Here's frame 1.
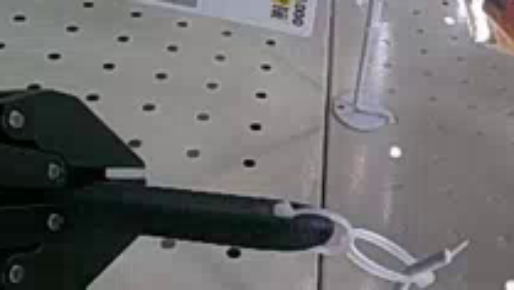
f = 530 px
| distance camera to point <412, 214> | 27.4 cm |
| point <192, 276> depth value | 23.6 cm |
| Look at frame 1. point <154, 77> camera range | 32.9 cm |
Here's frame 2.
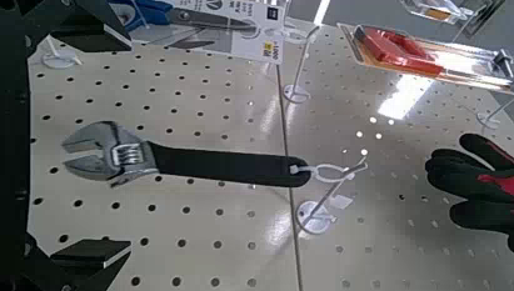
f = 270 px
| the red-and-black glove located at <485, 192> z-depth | 20.7 cm |
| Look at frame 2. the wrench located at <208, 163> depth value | 16.3 cm |
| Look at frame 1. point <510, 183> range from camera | 30.1 cm |
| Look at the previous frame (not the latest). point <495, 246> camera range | 26.5 cm |
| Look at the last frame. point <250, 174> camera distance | 16.6 cm |
